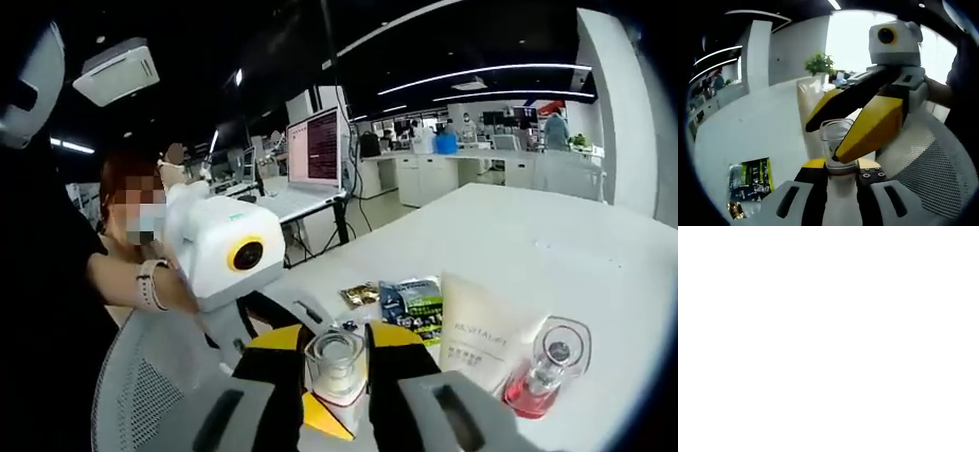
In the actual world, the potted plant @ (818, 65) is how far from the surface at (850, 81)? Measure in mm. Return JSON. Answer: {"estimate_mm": 972}
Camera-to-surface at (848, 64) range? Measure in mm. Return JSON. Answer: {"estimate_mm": 2129}
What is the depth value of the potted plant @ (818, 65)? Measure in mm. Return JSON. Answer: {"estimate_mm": 919}
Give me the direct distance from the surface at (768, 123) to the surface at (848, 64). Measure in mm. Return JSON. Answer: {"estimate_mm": 2257}
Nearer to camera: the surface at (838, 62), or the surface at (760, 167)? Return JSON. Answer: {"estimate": "surface at (760, 167)"}
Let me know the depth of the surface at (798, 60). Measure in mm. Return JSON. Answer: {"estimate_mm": 2221}
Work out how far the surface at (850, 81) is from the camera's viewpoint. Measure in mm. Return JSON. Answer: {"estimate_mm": 105}
